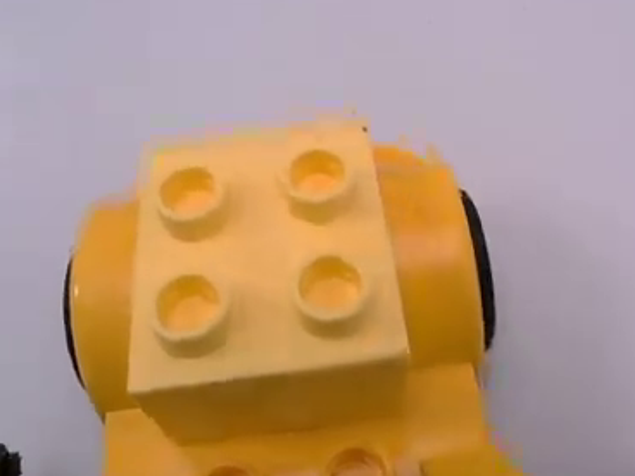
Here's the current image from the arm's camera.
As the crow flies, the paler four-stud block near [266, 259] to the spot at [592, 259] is 2.6 in.
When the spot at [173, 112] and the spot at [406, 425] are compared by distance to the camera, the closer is the spot at [406, 425].
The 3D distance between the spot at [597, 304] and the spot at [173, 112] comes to 3.9 in.
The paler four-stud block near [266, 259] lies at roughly 3.3 in from the camera.
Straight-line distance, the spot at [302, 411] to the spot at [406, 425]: 0.5 in.
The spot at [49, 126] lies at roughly 6.2 in from the camera.
